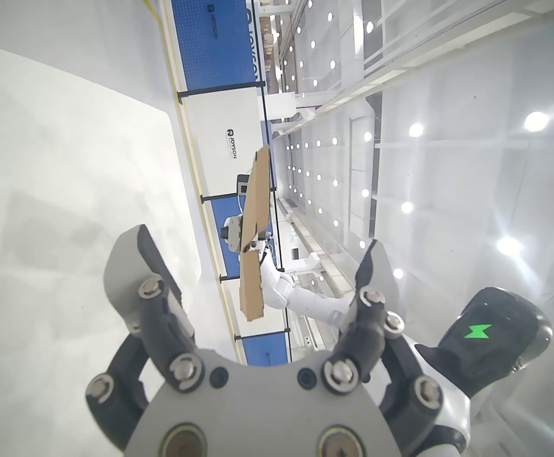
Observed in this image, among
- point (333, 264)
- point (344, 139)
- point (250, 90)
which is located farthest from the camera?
point (333, 264)

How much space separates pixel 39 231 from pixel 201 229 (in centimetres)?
294.7

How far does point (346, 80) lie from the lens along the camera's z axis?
4920mm

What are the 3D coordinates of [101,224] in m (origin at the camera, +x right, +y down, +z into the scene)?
(-0.257, -0.012, 0.317)

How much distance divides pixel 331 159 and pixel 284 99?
237.2cm

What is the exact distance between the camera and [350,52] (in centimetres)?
464.9

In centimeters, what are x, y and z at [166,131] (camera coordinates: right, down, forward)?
(-30.1, -30.9, 62.5)

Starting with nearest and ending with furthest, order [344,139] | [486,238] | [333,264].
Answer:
1. [486,238]
2. [344,139]
3. [333,264]

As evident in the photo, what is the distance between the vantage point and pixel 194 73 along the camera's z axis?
2.662 metres

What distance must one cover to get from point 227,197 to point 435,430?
3.253m

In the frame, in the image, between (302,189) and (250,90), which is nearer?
(250,90)

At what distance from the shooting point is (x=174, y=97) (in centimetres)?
260.5

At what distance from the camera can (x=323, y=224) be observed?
7.524m

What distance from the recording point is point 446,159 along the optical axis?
3.577 m

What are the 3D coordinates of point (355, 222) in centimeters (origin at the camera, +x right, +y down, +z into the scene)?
(265.6, -28.1, 601.6)

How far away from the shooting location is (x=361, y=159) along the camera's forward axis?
17.991ft

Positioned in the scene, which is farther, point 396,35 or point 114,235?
point 396,35

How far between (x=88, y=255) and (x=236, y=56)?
3.299 metres

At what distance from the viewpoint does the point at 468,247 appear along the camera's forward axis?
3.425m

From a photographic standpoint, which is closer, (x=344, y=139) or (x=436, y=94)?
(x=436, y=94)

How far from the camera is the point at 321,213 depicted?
7492 millimetres

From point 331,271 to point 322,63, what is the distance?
6.245m

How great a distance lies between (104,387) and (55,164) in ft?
1.001
